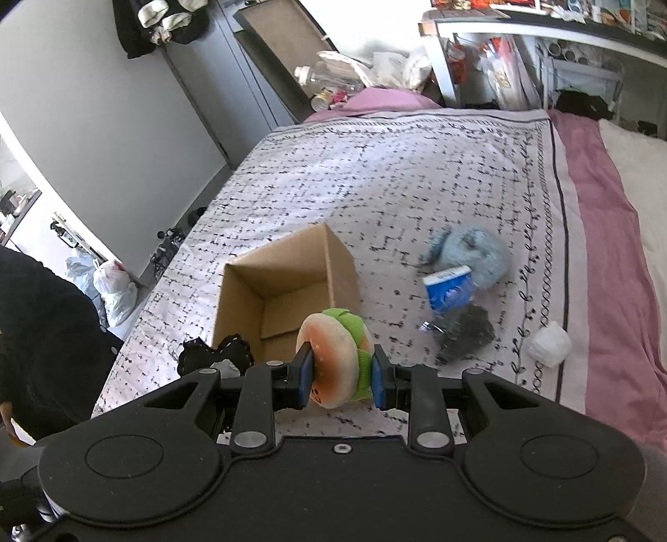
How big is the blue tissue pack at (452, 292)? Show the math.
Real span ≈ 4.3 cm
Edges: (445, 270), (457, 308)
Span in pixels = √((457 - 445)² + (308 - 270)²) = 40 px
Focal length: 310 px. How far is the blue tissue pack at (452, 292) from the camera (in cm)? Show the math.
Depth = focal length · real span / span in pixels = 310 · 4.3 / 40 = 33.3 cm
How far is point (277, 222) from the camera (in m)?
0.58
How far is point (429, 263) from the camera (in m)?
0.41
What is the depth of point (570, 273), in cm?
33.3
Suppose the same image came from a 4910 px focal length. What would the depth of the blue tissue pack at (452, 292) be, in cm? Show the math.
Depth = focal length · real span / span in pixels = 4910 · 4.3 / 40 = 527.8 cm
